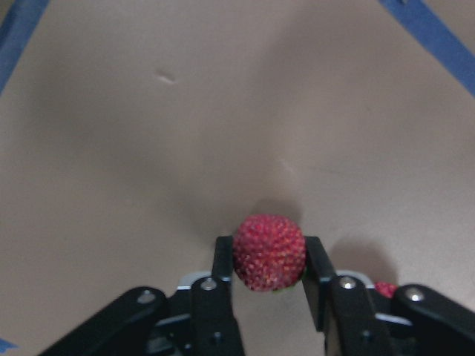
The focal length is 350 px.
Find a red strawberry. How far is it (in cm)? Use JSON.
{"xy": [268, 241], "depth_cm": 13.3}
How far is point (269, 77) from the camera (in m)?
0.13
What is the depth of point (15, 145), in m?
0.14
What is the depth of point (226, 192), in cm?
14.8
